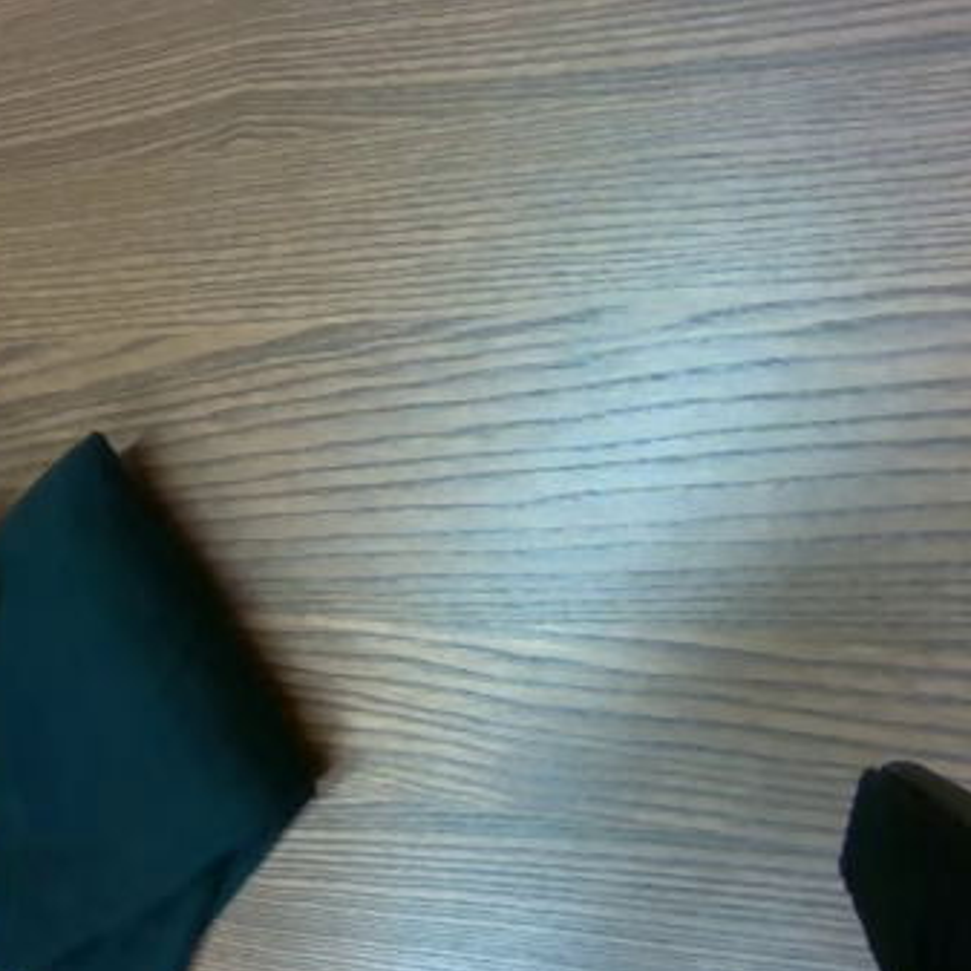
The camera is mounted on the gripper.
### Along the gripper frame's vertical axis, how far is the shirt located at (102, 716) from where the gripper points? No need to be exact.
down: 7 inches

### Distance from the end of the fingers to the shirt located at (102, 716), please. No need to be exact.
12 inches

